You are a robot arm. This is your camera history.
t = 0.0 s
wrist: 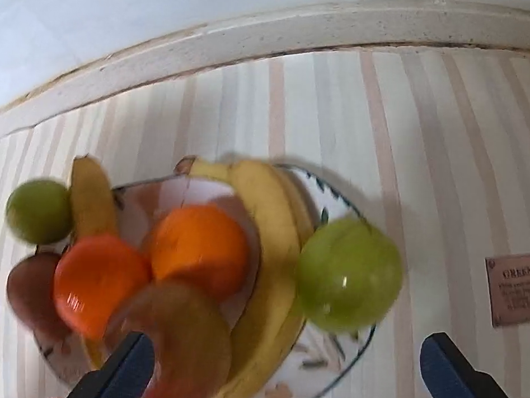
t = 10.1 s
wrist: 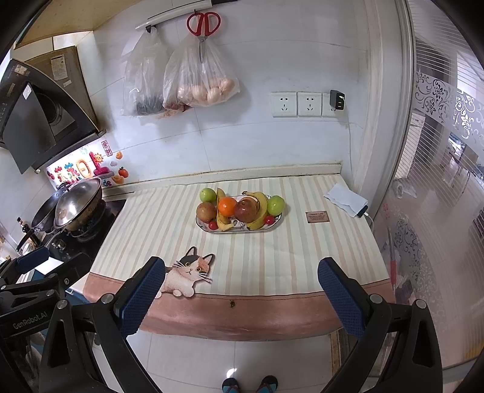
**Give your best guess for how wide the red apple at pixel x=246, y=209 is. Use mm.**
roughly 63 mm

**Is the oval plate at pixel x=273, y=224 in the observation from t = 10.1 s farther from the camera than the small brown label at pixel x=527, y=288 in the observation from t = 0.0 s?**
yes

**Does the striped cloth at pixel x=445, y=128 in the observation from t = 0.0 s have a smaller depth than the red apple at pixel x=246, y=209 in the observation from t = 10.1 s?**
yes

